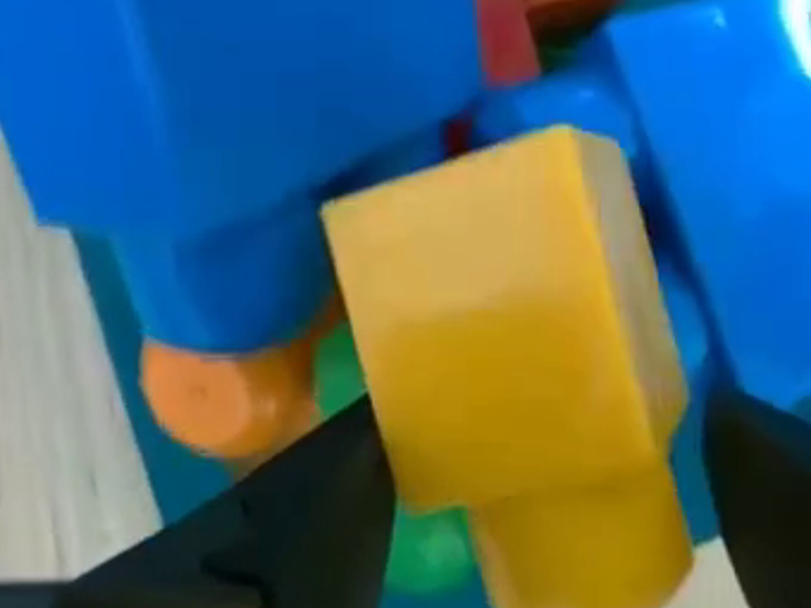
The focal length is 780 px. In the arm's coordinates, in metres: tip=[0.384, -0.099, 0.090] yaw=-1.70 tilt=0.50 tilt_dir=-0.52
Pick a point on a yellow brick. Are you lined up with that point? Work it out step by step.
Yellow brick: pixel (504, 358)
Spot straight below the gripper: (545, 414)
Gap right in the image ≈ -0.012 m
Gap up in the image ≈ 0.008 m
Image right, in the arm's axes = (cos(yaw), sin(yaw)) = (cos(-1.70), sin(-1.70)) = (-0.129, -0.992)
Image up, in the arm's axes = (-sin(yaw), cos(yaw)) = (0.992, -0.129)
Move = gap right · image right + gap up · image up = -0.012 · (-0.129, -0.992) + 0.008 · (0.992, -0.129) = (0.009, 0.011) m
Target = tip + move = (0.384, -0.099) + (0.009, 0.011) = (0.393, -0.088) m
Length of the move = √(0.009² + 0.011²) = 0.014 m
Lined up (within 0.02 m)? 0.014 < 0.02, so yes
